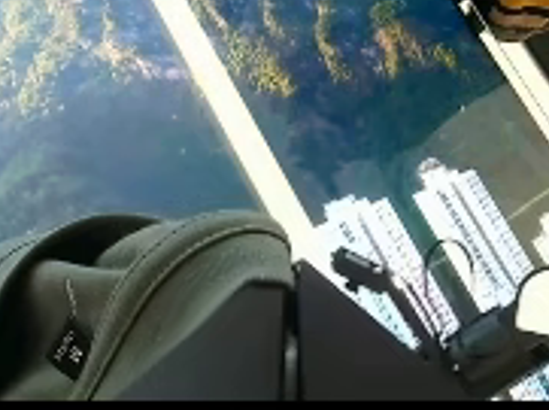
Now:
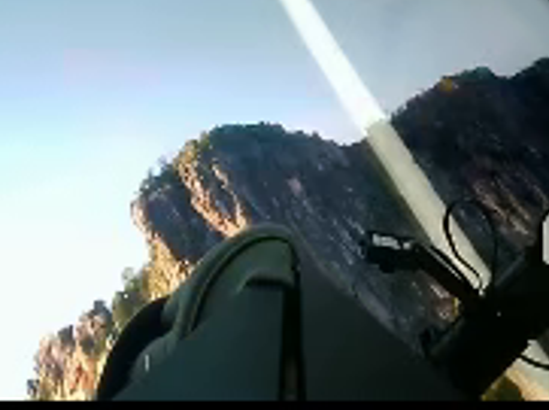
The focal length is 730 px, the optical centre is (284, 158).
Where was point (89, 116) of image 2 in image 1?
out of view
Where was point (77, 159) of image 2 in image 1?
out of view
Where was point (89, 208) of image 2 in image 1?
out of view
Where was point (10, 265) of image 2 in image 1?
out of view
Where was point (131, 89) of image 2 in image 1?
out of view
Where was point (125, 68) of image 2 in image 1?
out of view
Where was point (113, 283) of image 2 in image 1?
out of view
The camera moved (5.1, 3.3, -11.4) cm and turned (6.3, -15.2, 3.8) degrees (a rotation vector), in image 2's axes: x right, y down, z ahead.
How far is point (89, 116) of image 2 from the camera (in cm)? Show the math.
Same point in image 1: out of view, so can't triangulate
Estimated depth ≈ 77.5 cm
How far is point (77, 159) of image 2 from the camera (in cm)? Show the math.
Same point in image 1: out of view, so can't triangulate
Estimated depth ≈ 73.9 cm
